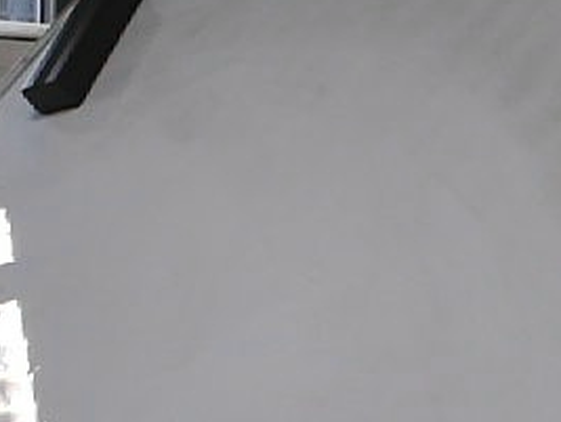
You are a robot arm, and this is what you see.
From where the picture was taken, the small black block at (85, 43) is about 77.1 cm away.
Taking depth into account, the small black block at (85, 43) and the spot at (34, 326) are 24.4 cm apart.
In this photo, of the spot at (454, 32) and the spot at (34, 326), the more distant one is the spot at (34, 326).
Of the spot at (326, 57) and the spot at (387, 234), the one sitting further away is the spot at (326, 57).
